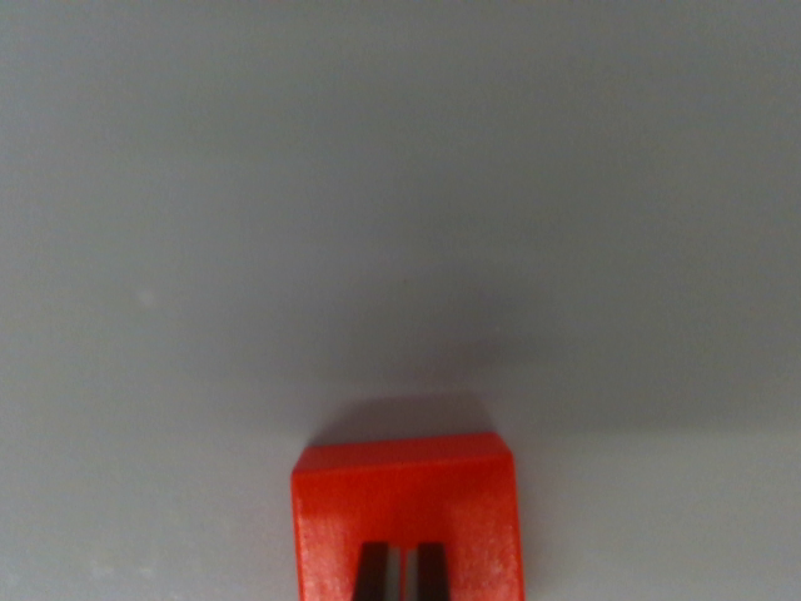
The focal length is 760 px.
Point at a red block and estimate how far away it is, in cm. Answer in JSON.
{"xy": [404, 493], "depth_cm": 14.8}
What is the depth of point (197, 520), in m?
0.170
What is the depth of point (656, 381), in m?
0.171
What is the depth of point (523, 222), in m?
0.168
